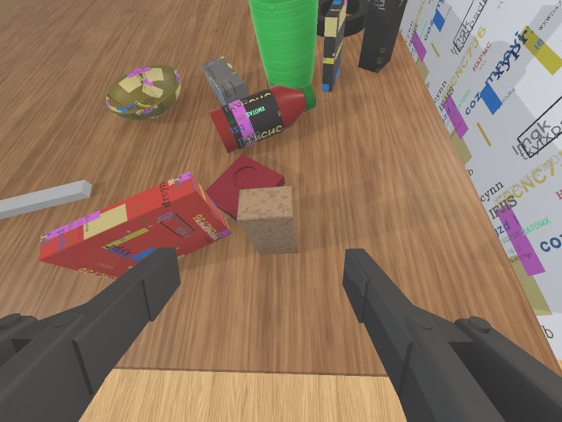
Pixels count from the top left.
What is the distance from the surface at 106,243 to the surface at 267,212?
roughly 5.0 inches
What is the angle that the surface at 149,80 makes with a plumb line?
roughly 41°
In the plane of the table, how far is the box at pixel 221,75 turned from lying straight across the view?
roughly 61°
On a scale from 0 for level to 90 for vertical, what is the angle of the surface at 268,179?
roughly 0°
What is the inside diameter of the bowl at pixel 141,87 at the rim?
roughly 4.3 inches
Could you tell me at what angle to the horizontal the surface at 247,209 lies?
roughly 0°
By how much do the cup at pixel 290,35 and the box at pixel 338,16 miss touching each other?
roughly 0.6 inches
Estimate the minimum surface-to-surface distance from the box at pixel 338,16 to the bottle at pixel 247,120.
roughly 1.7 inches
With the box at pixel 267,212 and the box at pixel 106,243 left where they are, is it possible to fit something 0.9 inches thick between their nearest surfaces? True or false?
true
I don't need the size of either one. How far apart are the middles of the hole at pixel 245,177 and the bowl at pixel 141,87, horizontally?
roughly 9.1 inches
